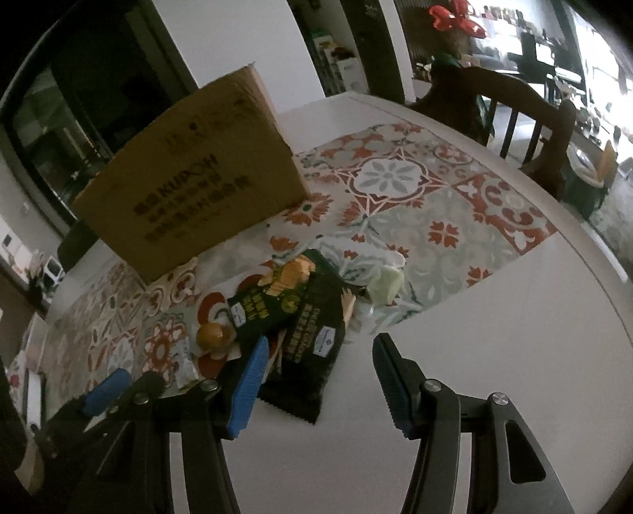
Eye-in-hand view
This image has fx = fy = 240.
For my depth test, please say which of the spot at (x=349, y=197) and the spot at (x=392, y=307) is the farther object. Format: JSON
Answer:
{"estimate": "spot at (x=349, y=197)"}
camera to the table @ (x=495, y=336) distance pls
Use centimetres. Format: JSON
Answer:
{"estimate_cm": 11.7}
Find the depth of the dark packet @ (x=313, y=348). Use centimetres. Format: JSON
Answer:
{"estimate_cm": 13.7}
I want to know how far the spot at (x=293, y=464) is from the dark packet @ (x=313, y=348). Use centimetres. Format: JSON
Answer:
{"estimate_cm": 7.5}
